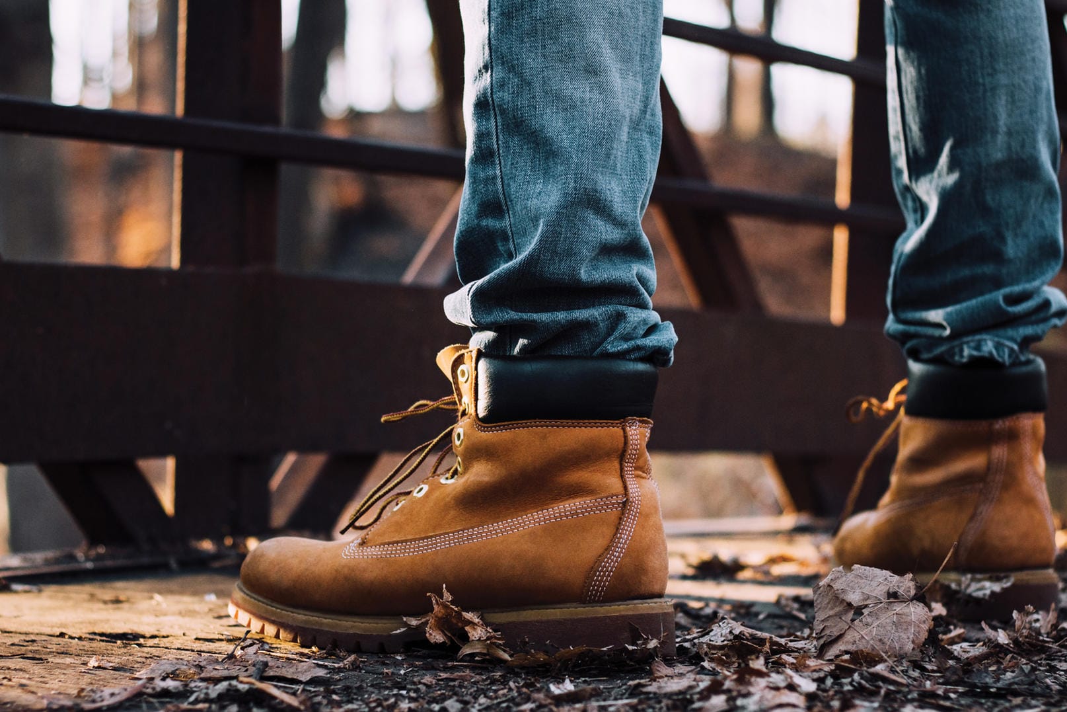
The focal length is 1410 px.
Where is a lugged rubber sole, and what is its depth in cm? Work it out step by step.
Pixel: (501, 621)
Endpoints: (232, 615), (673, 628)
Apparent size = √((673 − 232)² + (628 − 615)²) = 441 px
Real size ≈ 30.7 cm
Distance = focal length × real size ÷ apparent size = 1410 × 30.7 ÷ 441 = 98.2 cm
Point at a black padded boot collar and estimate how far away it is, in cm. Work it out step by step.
Pixel: (562, 389)
Endpoints: (479, 389), (654, 389)
Apparent size = 654 − 479 = 175 px
Real size ≈ 12.1 cm
Distance = focal length × real size ÷ apparent size = 1410 × 12.1 ÷ 175 = 97.5 cm
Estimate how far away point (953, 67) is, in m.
1.21
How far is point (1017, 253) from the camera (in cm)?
117.7
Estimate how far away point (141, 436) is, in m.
1.41
